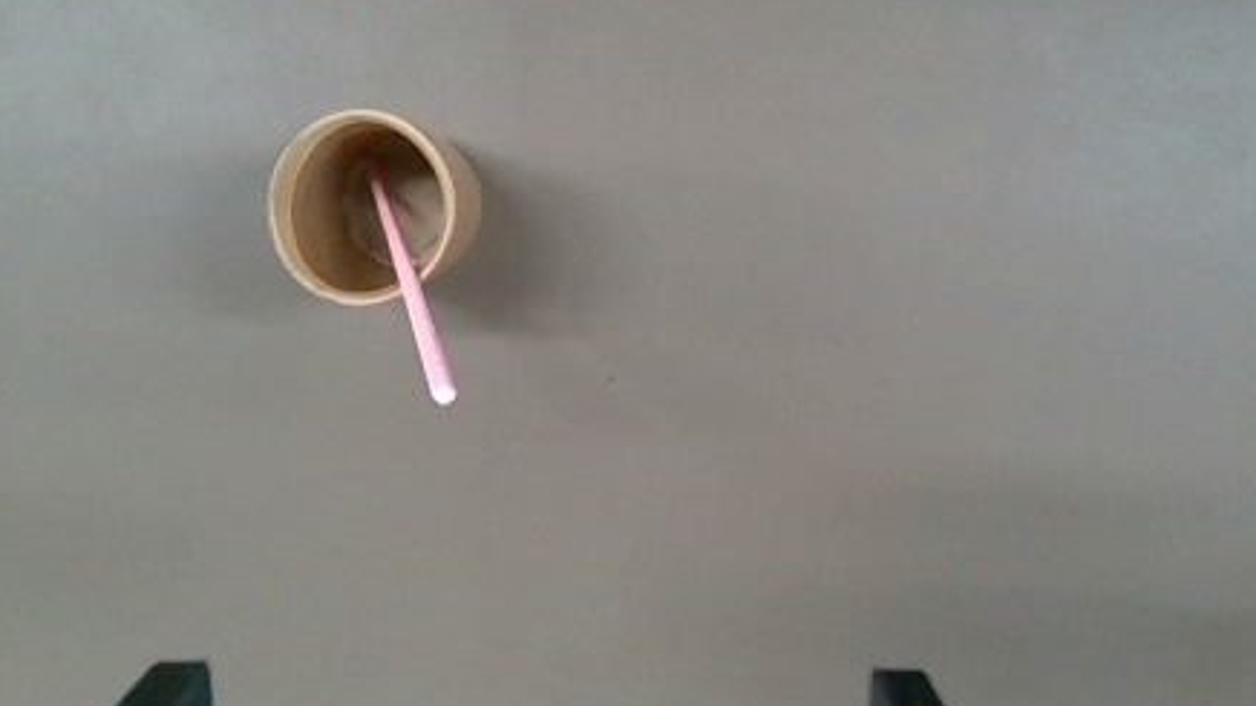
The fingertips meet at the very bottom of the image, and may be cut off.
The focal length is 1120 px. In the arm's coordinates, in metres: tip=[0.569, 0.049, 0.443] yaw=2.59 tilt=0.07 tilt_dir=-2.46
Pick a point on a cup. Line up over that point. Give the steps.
Cup: at (321, 206)
Going straight down, the gripper lands at: (580, 359)
Offset right in the picture ≈ -0.122 m
Offset up in the picture ≈ 0.084 m
Picture right, in the arm's axes = (cos(yaw), sin(yaw)) = (cos(2.59), sin(2.59)) = (-0.852, 0.524)
Picture up, in the arm's axes = (-sin(yaw), cos(yaw)) = (-0.524, -0.852)
Move = offset right × picture right + offset up × picture up = -0.122 × (-0.852, 0.524) + 0.084 × (-0.524, -0.852) = (0.060, -0.135) m
Target = tip + move = (0.569, 0.049) + (0.060, -0.135) = (0.629, -0.086) m
Length of the move = √(0.060² + (-0.135)²) = 0.148 m
Lined up already (within 0.02 m)? 0.148 ≥ 0.02, so no
